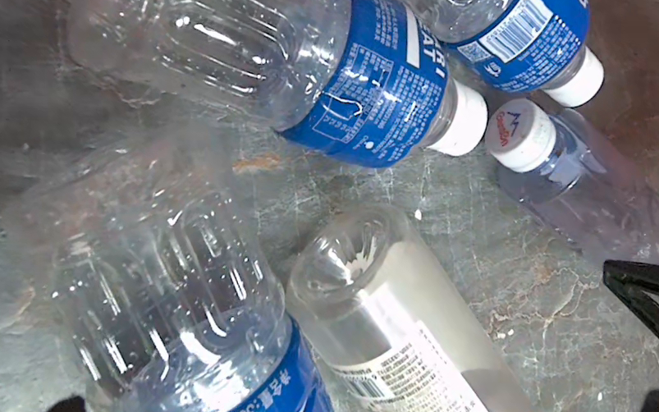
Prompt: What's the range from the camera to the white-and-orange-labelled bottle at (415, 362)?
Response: approx. 21 cm

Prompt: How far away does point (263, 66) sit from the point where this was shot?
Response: approx. 17 cm

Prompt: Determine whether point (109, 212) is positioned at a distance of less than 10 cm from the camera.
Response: no

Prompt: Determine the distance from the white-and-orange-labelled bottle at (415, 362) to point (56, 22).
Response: approx. 17 cm

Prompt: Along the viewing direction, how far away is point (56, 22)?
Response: approx. 19 cm

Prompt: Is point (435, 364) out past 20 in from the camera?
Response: no

